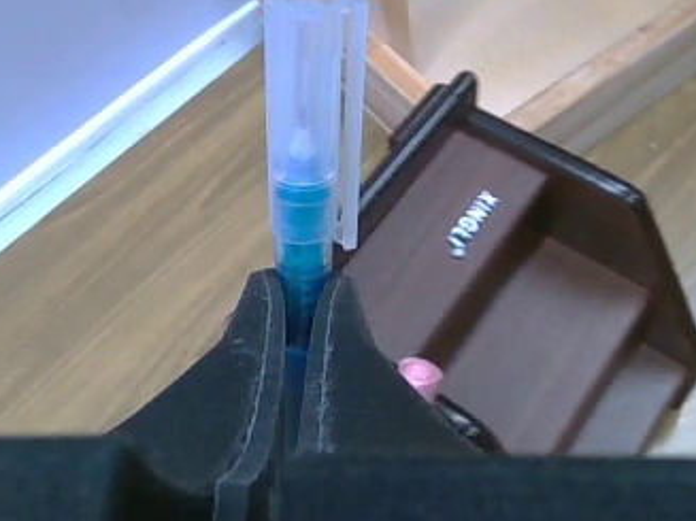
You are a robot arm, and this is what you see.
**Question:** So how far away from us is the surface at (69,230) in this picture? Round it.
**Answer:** approx. 0.48 m

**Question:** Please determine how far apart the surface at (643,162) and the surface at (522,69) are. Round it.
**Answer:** approx. 0.09 m

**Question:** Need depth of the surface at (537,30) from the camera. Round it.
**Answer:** approx. 0.51 m

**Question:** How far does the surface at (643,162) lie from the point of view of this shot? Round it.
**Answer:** approx. 0.45 m

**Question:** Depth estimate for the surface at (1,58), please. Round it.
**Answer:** approx. 0.46 m

